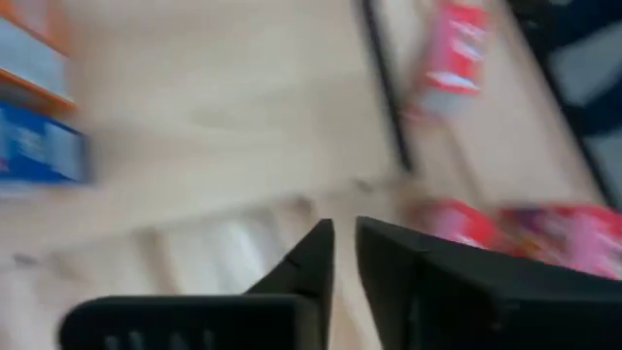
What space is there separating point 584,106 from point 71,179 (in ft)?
1.747

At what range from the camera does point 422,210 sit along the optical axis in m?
0.372

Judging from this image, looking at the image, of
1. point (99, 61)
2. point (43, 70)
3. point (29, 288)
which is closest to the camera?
point (43, 70)

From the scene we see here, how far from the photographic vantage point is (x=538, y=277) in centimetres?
4.8

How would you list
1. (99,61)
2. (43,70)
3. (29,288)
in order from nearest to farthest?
(43,70) → (99,61) → (29,288)

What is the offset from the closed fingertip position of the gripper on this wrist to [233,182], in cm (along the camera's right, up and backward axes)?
(-6.5, 1.6, -10.7)

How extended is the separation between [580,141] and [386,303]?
1.444 feet

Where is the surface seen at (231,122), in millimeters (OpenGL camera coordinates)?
(-58, 39, -224)

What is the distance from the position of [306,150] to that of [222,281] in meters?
0.223

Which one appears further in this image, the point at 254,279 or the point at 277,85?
the point at 254,279

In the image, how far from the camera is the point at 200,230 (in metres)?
0.370

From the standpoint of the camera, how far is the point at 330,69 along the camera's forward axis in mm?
232

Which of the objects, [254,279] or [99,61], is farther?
[254,279]

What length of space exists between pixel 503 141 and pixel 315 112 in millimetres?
276

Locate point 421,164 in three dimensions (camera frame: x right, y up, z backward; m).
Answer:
(0.130, 0.016, -0.379)

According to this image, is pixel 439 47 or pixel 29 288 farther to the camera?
pixel 29 288

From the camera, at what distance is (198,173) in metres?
0.218

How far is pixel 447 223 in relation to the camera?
12.92 inches

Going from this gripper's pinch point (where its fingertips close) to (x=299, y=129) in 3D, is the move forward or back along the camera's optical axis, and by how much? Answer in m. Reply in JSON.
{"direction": "forward", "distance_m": 0.114}

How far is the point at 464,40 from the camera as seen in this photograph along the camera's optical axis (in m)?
0.258

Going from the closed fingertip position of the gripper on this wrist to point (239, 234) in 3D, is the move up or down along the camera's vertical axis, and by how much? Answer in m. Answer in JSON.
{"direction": "down", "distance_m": 0.048}

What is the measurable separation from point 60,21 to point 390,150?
25.2 cm

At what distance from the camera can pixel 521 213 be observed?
0.349 meters

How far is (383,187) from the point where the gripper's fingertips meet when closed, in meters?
0.276

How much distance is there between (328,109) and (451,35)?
12.6 centimetres

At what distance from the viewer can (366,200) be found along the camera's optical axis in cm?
37.4

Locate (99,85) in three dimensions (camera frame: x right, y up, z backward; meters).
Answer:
(-0.160, 0.069, -0.233)
